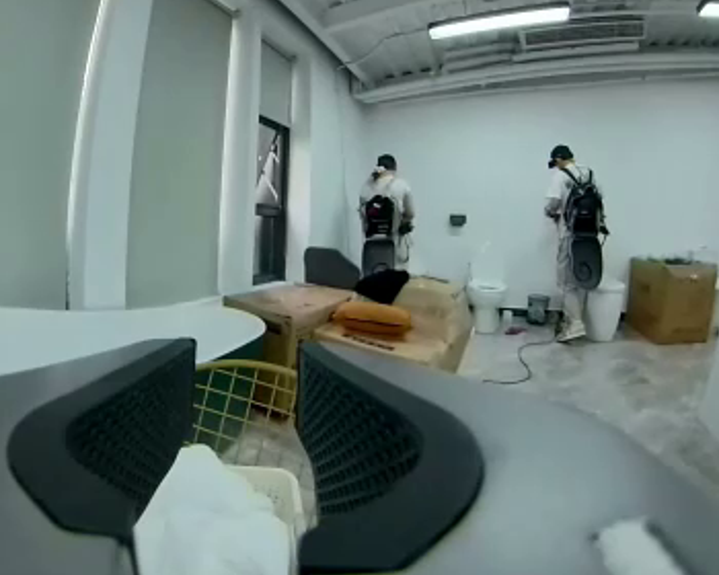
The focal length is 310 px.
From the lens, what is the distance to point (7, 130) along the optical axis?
0.55 meters

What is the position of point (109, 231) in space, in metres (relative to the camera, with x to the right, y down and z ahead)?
(-1.004, -0.177, 0.982)

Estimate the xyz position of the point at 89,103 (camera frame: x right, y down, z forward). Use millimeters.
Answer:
(-1091, -719, 787)

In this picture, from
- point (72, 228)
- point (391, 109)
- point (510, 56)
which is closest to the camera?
point (72, 228)

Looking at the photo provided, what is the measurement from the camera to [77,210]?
0.88 meters

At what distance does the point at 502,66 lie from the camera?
2.65 metres

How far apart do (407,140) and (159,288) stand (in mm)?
3137

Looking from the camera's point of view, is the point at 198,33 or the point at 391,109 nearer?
the point at 198,33

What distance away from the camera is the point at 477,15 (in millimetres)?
1872

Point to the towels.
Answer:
[208, 541]

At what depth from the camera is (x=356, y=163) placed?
340.3 centimetres

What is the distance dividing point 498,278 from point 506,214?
2.126 ft

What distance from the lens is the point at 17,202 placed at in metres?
0.67

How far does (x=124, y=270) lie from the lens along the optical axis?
1.09m

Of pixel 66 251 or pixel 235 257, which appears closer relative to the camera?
pixel 66 251

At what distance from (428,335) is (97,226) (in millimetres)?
1522

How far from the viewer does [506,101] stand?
9.944 feet

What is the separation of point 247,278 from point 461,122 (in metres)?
2.89
